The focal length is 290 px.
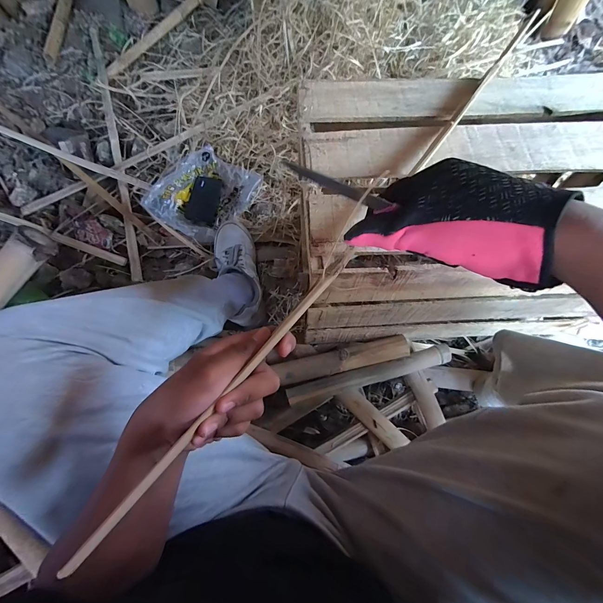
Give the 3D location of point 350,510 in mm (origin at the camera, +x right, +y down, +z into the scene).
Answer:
(61, 261, 364)

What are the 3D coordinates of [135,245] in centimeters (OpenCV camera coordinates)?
(-46.5, -15.8, 81.9)

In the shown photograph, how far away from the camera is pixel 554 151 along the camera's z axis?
419 millimetres

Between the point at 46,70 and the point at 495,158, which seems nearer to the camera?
the point at 495,158

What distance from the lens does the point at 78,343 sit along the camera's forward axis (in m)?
0.350

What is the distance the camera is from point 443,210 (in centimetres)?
20.5

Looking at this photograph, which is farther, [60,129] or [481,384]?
[60,129]

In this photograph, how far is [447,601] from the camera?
26.2 cm

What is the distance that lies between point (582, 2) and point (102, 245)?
1585 millimetres

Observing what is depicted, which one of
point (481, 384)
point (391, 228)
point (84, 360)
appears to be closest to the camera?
point (391, 228)

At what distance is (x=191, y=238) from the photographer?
30.91 inches

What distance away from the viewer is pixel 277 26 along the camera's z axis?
33.10 inches

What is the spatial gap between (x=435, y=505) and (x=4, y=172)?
133.5 centimetres

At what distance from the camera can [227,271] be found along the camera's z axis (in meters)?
0.669

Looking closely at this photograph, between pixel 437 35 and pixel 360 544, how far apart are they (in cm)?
120.8

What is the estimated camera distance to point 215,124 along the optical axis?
87.5 cm

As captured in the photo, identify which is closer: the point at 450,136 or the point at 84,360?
the point at 84,360

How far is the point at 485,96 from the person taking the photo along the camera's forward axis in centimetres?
46.5

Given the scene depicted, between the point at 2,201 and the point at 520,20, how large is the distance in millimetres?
1665

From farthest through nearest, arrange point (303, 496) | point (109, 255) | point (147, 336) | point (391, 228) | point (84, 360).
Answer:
point (109, 255), point (147, 336), point (303, 496), point (84, 360), point (391, 228)

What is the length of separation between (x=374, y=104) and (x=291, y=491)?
0.585 metres

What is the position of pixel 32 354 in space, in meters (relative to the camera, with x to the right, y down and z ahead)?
(-0.283, 0.056, 0.307)

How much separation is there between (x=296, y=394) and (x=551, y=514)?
1.389 feet
